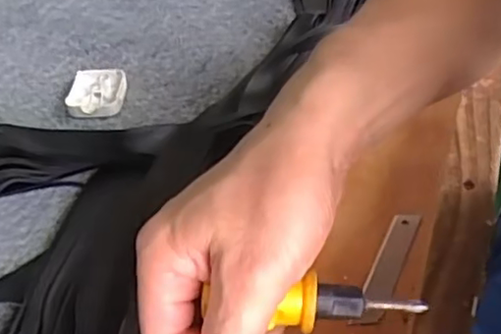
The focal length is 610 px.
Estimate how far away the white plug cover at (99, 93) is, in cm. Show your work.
Opposite edges: (66, 96), (125, 96)
Physical size ≈ 4.4 cm
Size in pixels = 125 - 66 = 59 px
Depth = focal length * physical size / size in pixels = 610 * 4.4 / 59 = 45.5 cm
